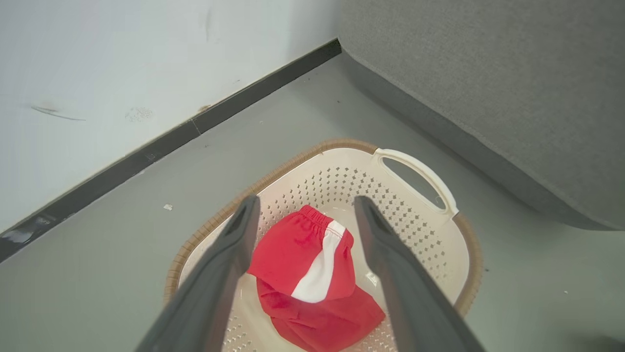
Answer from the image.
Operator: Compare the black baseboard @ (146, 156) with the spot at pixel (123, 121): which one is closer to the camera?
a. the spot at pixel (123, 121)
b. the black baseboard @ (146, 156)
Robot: a
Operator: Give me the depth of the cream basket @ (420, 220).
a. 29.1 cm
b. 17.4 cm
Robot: a
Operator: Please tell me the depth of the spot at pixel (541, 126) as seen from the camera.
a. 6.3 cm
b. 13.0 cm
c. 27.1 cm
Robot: c
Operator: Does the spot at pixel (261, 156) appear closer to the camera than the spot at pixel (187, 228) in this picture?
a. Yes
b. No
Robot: b
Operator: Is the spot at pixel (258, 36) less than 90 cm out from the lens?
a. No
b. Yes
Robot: b
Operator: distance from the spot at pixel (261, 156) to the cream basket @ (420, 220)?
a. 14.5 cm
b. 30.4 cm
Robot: b
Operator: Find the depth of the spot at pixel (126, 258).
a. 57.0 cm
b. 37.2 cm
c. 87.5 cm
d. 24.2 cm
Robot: b
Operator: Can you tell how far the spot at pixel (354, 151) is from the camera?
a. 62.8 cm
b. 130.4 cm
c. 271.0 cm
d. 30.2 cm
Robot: d
